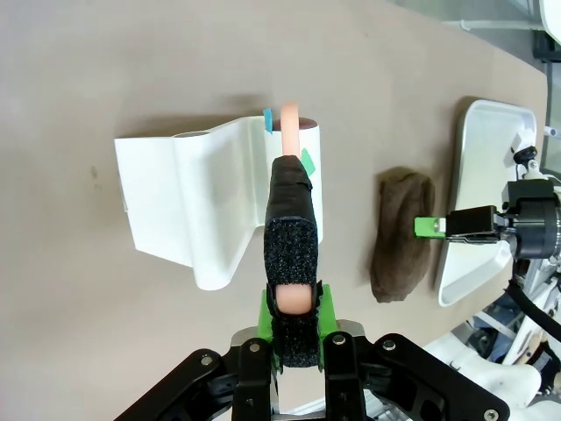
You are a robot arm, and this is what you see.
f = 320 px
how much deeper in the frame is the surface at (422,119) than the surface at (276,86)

Something like 9.8 centimetres.

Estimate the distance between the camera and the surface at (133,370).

31.8 centimetres, roughly.

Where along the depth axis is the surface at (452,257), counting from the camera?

Estimated at 53.2 centimetres.

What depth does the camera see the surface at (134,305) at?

It's 29.3 centimetres away.

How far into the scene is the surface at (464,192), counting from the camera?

I'd say 47.9 centimetres.

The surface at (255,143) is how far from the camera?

The surface at (255,143) sits about 27.7 centimetres away.

